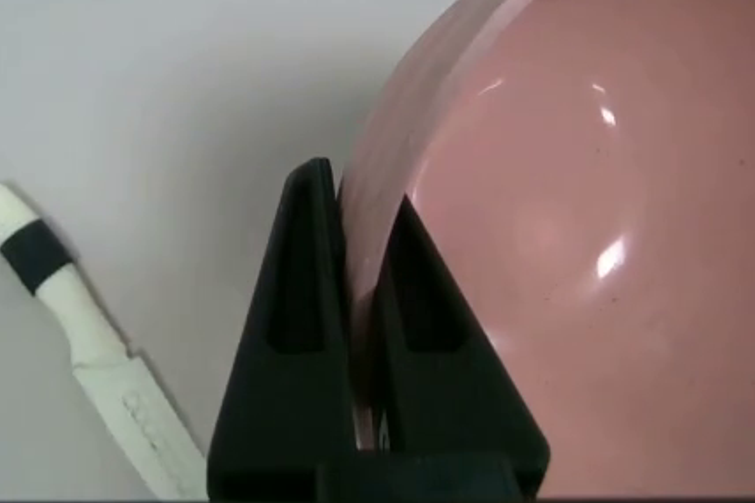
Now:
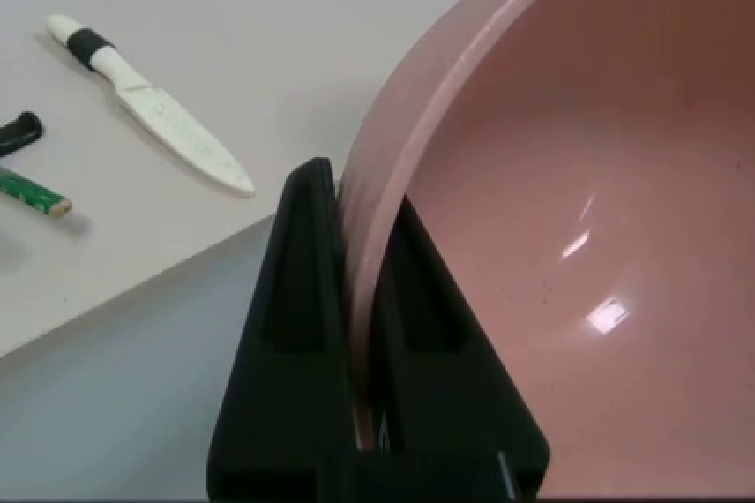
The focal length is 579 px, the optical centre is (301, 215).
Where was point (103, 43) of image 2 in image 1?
[57, 262]
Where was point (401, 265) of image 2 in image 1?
on the gripper
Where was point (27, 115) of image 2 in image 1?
out of view
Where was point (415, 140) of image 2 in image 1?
moved
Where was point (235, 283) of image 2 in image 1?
out of view
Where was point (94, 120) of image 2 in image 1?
[39, 404]
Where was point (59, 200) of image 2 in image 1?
out of view
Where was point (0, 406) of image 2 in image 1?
out of view
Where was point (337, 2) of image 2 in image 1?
hidden
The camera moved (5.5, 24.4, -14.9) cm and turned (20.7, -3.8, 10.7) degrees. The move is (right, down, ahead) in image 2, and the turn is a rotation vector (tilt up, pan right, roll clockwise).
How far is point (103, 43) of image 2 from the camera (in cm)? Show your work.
Match in image 1: (57, 262)
Lens distortion: small
Without the rotation = (57, 262) rotated by (-20.7, 3.8, -10.7) degrees = (111, 531)
Parallax in y = 531 - 43 = 488 px
Pixels from centre = 531 - 215 = 316 px
Depth = (focal length * move down - pixels from centre * move ahead) / parallax = (579 * 24.4 - 316 * (-14.9)) / 488 = (14127.6 - (-4708.4)) / 488 = 18836 / 488 = 38.6 cm
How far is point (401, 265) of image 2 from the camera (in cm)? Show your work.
Match in image 1: it moves with the camera, so can't triangulate
Estimated depth ≈ 9.6 cm
